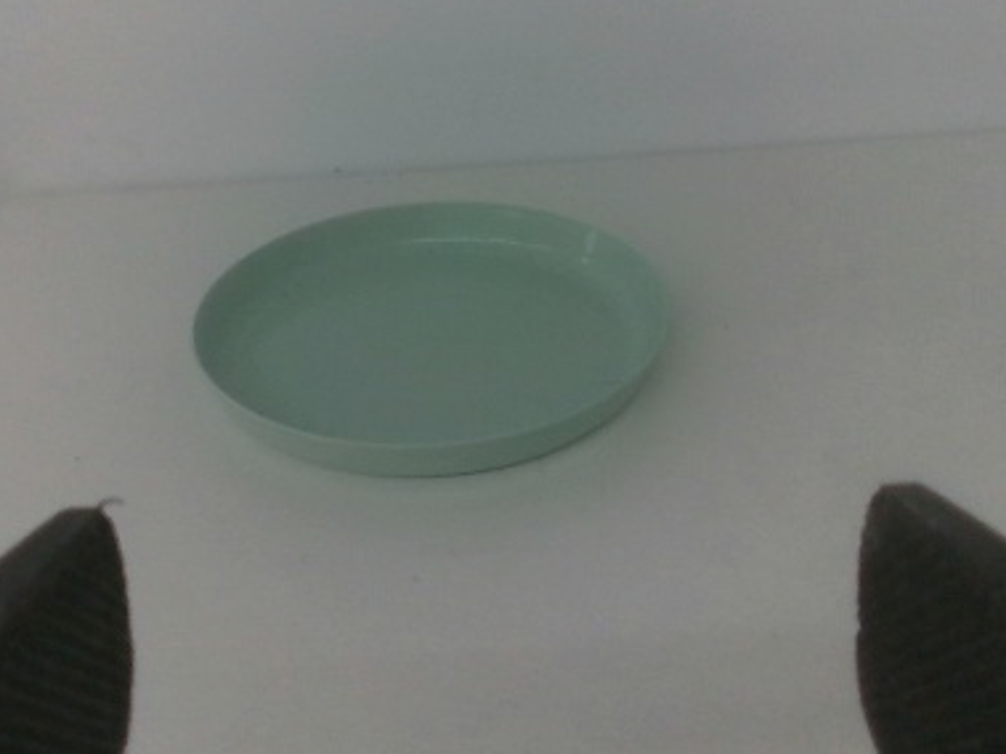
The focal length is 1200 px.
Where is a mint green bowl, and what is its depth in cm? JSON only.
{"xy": [433, 333], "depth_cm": 48.3}
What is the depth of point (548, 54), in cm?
60.8
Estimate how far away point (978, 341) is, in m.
0.46
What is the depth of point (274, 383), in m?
0.46
